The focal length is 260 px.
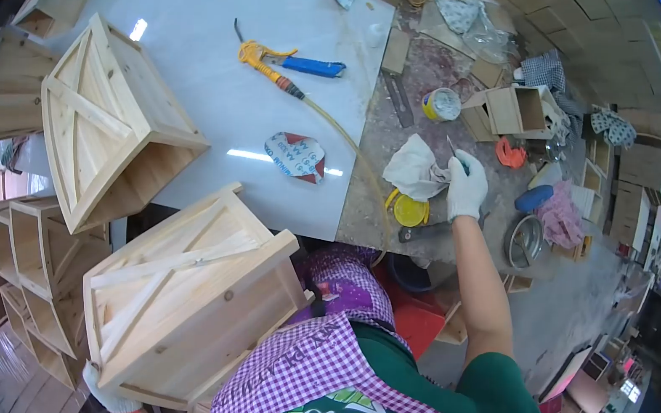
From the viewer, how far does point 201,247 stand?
35.4cm

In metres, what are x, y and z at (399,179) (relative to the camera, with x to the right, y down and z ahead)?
(0.156, -0.062, 0.571)

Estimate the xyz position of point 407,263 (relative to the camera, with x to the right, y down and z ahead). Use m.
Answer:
(0.317, 0.233, 1.016)

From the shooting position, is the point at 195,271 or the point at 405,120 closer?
the point at 195,271

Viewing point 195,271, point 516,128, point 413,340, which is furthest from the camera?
point 413,340

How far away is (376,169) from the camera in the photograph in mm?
571

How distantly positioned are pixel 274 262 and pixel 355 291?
0.730 feet

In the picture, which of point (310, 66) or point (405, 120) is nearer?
point (310, 66)

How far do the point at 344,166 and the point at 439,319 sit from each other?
84.6 centimetres

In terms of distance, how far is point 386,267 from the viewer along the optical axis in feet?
3.301

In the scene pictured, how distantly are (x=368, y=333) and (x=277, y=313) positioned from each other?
0.171 meters

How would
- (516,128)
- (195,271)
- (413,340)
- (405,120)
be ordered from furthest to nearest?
1. (413,340)
2. (405,120)
3. (516,128)
4. (195,271)

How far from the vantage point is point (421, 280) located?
1.044m

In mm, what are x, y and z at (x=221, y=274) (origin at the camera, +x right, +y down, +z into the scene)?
(-145, 88, 314)

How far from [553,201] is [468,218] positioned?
0.537m

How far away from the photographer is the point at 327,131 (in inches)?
20.67

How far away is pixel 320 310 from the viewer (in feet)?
1.447

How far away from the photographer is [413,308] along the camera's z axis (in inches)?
37.97

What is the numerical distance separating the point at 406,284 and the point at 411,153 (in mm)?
658

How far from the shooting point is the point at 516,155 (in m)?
0.586

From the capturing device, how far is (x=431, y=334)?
949mm

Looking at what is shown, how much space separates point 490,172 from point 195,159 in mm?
736

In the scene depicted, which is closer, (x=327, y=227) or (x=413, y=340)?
(x=327, y=227)
